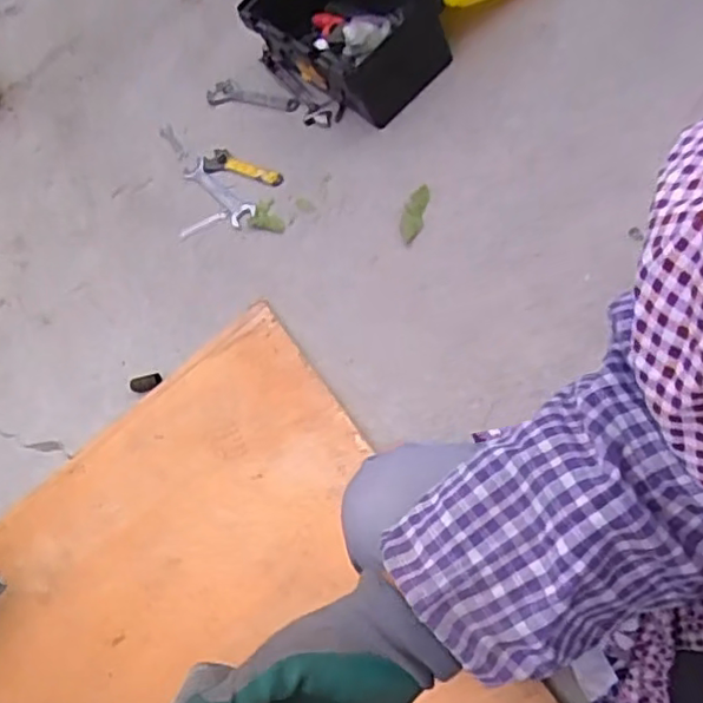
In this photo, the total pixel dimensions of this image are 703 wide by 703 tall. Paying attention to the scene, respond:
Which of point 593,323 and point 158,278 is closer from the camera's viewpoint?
point 593,323

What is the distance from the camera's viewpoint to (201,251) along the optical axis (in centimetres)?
151.2

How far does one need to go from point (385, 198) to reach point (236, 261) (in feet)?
1.038

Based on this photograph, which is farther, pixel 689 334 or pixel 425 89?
pixel 425 89

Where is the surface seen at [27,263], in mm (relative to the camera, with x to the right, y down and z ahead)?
(-827, -226, 1741)

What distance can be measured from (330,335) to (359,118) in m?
0.484

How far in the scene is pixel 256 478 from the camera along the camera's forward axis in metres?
1.167

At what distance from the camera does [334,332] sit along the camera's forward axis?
1.242 meters

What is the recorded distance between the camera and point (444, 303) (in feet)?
3.971

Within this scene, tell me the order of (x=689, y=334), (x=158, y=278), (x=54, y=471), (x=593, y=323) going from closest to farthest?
(x=689, y=334) → (x=593, y=323) → (x=54, y=471) → (x=158, y=278)

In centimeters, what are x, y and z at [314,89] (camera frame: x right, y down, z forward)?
(-8.5, -54.6, 152.4)

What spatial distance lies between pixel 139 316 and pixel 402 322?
0.584 m

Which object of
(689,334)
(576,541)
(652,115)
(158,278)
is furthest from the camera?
(158,278)

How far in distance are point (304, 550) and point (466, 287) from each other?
19.51 inches

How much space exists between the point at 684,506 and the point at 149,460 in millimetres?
1032

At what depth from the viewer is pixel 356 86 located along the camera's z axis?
136.9 centimetres

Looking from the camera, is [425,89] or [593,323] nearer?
[593,323]

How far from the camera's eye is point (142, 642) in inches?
42.70

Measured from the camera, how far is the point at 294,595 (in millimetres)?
1035

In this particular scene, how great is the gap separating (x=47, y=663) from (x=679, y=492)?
43.52 inches

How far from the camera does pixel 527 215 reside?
124.9 centimetres

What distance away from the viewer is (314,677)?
39.0 cm

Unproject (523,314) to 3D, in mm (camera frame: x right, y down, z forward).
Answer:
(252, -55, 1148)
